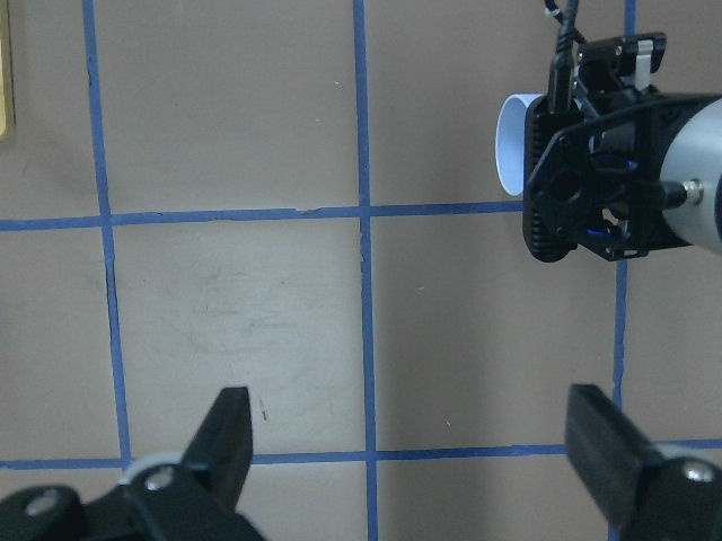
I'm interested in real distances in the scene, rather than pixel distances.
spatial distance the point at (496,238) to the point at (305,255)	0.18 m
the point at (270,381) camera depth	0.50 m
the point at (169,382) range from camera	0.50 m
